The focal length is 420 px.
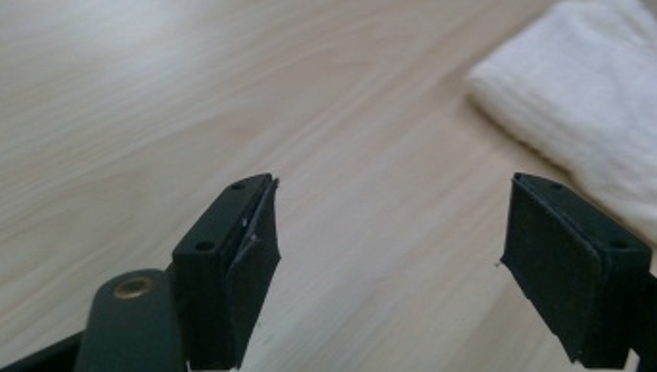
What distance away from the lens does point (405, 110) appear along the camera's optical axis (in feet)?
0.734

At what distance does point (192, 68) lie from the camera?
226 mm

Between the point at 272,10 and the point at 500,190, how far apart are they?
0.568ft

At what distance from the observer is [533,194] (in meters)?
0.086

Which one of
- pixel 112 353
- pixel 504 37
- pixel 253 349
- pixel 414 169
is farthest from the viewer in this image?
pixel 504 37

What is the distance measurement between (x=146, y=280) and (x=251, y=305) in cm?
2.1

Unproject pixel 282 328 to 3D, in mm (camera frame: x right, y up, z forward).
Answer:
(-17, -54, 161)

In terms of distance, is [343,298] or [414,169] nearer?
[343,298]

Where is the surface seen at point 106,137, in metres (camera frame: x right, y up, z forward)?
(-0.103, 0.023, 0.199)

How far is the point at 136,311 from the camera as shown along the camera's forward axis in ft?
0.209

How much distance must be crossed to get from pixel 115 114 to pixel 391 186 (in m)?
0.138

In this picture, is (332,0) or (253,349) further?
(332,0)

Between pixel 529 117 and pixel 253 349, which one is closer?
pixel 253 349

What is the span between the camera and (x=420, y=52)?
25.0 cm

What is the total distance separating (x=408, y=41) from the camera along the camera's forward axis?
0.835ft

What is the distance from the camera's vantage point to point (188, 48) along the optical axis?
0.767 ft

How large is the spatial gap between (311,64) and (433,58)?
7.5cm

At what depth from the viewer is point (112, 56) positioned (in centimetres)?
22.6

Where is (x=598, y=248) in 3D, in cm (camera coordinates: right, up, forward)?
(4.5, -1.0, 6.7)

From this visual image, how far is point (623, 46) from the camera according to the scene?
0.834 ft

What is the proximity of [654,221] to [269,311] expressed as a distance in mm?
193

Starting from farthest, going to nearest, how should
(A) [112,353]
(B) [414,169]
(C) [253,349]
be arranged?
1. (B) [414,169]
2. (C) [253,349]
3. (A) [112,353]
